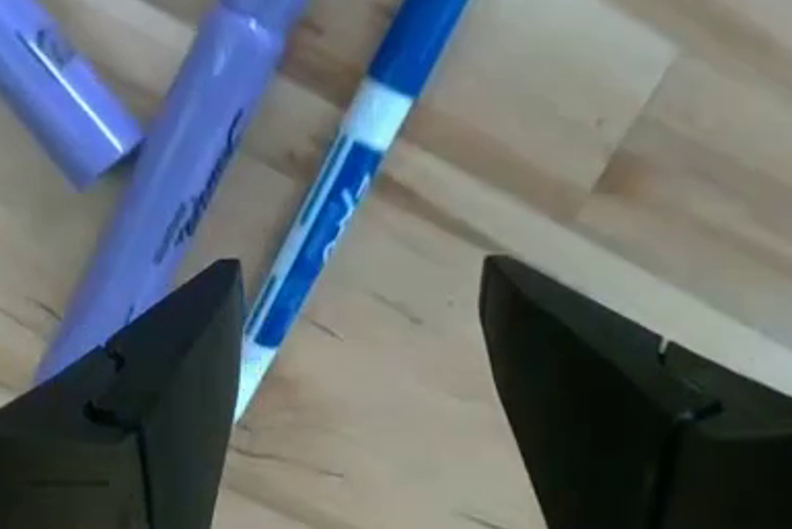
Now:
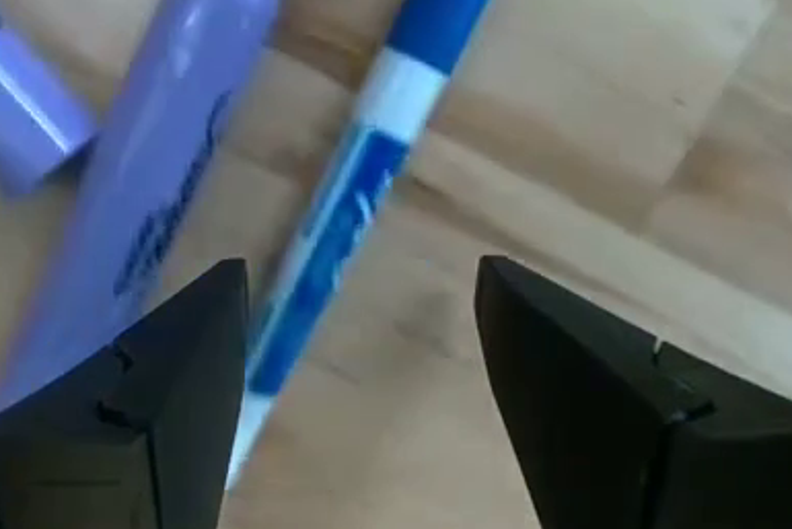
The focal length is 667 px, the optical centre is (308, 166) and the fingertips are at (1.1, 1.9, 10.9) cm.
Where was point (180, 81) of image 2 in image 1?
[208, 100]
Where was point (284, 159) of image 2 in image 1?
[287, 160]
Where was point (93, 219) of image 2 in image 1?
[139, 204]
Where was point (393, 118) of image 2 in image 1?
[372, 132]
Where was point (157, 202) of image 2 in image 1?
[188, 192]
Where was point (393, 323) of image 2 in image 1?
[371, 292]
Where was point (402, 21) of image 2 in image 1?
[380, 57]
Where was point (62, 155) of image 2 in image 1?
[119, 155]
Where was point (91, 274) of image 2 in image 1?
[137, 248]
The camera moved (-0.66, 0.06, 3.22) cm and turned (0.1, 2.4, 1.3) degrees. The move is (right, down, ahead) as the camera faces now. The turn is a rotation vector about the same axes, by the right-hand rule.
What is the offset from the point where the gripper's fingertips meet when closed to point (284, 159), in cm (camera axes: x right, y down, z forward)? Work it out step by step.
Match in image 1: (287, 160)
Lens distortion: small
With the camera's turn undone = (287, 160) rotated by (-0.1, -2.4, -1.3) degrees = (259, 162)
Disparity in x = 259 − 284 = -25 px
Pixels from centre = 259 − 308 = -49 px
Depth = (focal length × move right − pixels from centre × move ahead) ÷ disparity = (667 × (-0.66) − (-49) × 3.22) ÷ (-25) = (-440.22 − (-157.78)) ÷ (-25) = -282.44 ÷ (-25) = 11.3 cm
Right of the camera = (x − centre x) × depth ÷ focal length = (284 − 308) × 11.3 ÷ 667 = -0.4 cm
Down from the camera = (y − centre y) × depth ÷ focal length = (159 − 166) × 11.3 ÷ 667 = -0.1 cm
Offset = (right, down, depth) − fingertips = (-0.4, -0.1, 11.3) − (1.1, 1.9, 10.9) = (-1.5, -2.0, 0.4) cm
Would the fingertips close on that exact spot? maybe
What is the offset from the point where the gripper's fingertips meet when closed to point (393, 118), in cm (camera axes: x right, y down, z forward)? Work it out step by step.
Match in image 1: (372, 132)
Lens distortion: small
With the camera's turn undone = (372, 132) rotated by (-0.1, -2.4, -1.3) degrees = (343, 132)
Disparity in x = 343 − 393 = -50 px
Pixels from centre = 343 − 308 = 35 px
Depth = (focal length × move right − pixels from centre × move ahead) ÷ disparity = (667 × (-0.66) − 35 × 3.22) ÷ (-50) = (-440.22 − 112.7) ÷ (-50) = -552.92 ÷ (-50) = 11.1 cm
Right of the camera = (x − centre x) × depth ÷ focal length = (393 − 308) × 11.1 ÷ 667 = 1.4 cm
Down from the camera = (y − centre y) × depth ÷ focal length = (118 − 166) × 11.1 ÷ 667 = -0.8 cm
Offset = (right, down, depth) − fingertips = (1.4, -0.8, 11.1) − (1.1, 1.9, 10.9) = (0.3, -2.7, 0.2) cm
Would the fingertips close on that exact spot? no
